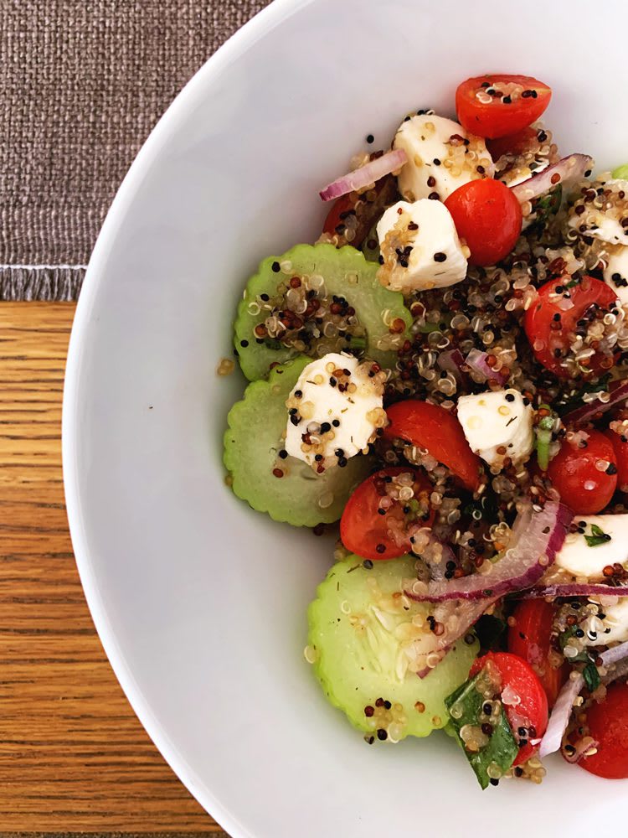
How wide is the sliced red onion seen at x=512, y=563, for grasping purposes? 0.8cm
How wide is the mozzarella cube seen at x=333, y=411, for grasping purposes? 2.0cm
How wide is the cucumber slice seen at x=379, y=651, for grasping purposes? 4.2cm
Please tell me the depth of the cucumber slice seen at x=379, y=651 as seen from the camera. 27.0cm
